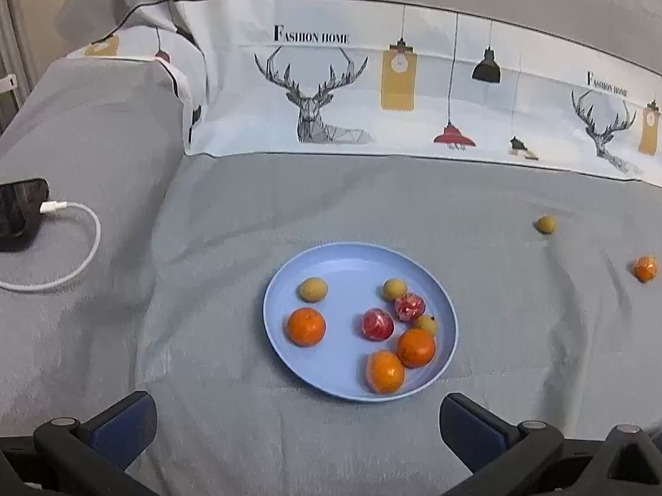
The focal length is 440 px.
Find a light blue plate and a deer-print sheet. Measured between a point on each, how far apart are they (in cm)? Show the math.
Light blue plate: pixel (349, 267), depth ≈ 48.8 cm
Deer-print sheet: pixel (314, 94), depth ≈ 69.3 cm
Difference in the image plane ≈ 31.2 cm
Depth difference = 69.3 − 48.8 = 20.5 cm
Distance = √(difference in the image plane² + depth difference²) = √(31.2² + 20.5²) = 37.3 cm
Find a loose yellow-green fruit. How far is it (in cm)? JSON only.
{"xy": [545, 224], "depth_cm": 55.6}
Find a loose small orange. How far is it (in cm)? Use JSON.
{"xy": [646, 268], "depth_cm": 49.7}
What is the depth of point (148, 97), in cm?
47.0
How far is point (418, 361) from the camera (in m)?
0.40
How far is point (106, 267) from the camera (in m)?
0.33
